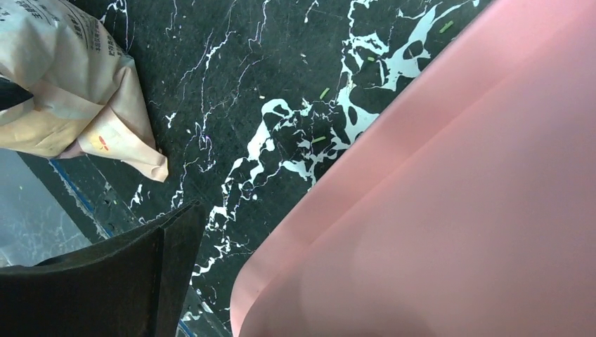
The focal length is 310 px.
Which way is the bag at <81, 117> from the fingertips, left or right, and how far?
0.136 metres left

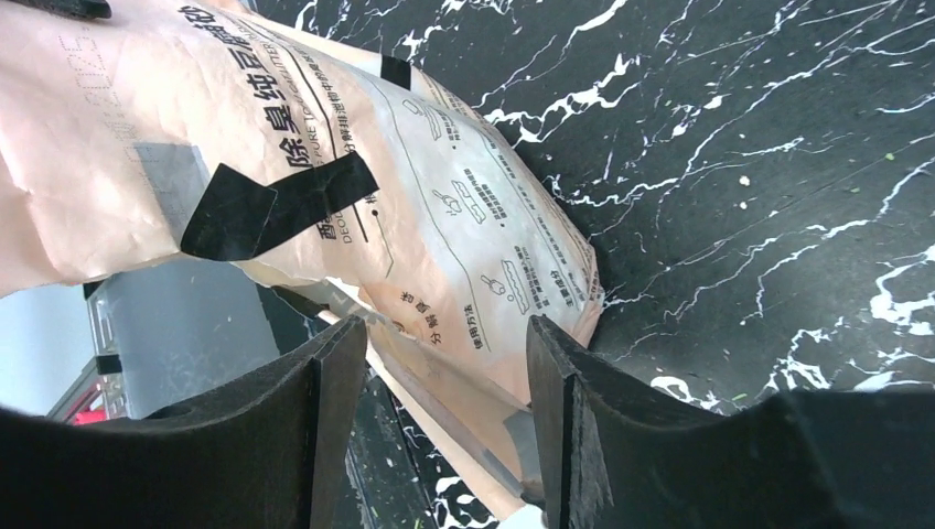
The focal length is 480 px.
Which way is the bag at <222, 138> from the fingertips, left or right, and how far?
0.065 metres left

